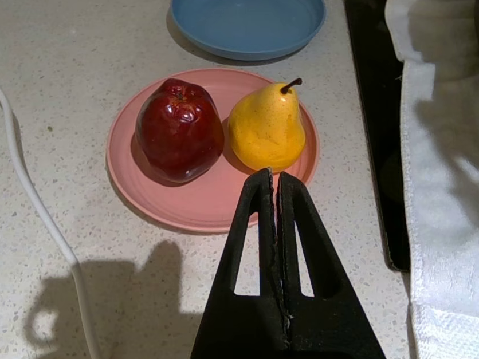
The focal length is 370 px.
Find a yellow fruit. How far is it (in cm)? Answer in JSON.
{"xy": [267, 137], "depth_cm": 31.3}
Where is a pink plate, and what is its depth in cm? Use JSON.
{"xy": [193, 206], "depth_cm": 33.5}
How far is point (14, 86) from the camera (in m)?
0.415
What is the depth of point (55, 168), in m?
0.359
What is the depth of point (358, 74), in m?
0.451
